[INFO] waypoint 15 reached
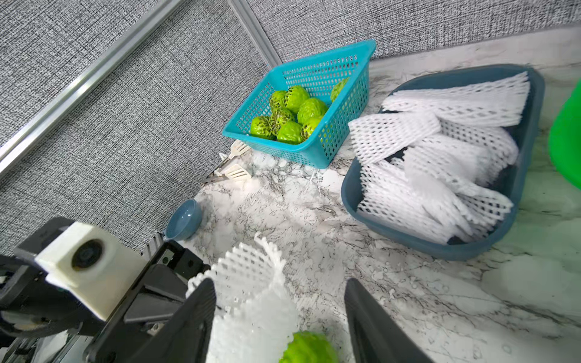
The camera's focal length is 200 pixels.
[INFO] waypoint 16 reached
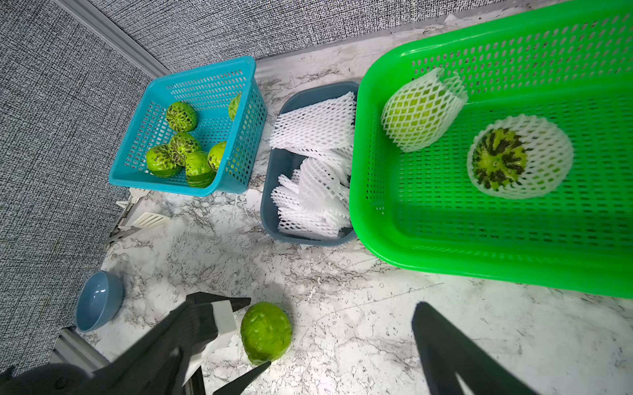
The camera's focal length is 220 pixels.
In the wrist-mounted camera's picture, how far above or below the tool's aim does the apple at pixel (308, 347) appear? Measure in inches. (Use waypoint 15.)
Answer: About 6.3 inches down.
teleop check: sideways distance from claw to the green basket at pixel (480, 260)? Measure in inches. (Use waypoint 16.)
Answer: Just about 6.1 inches to the right.
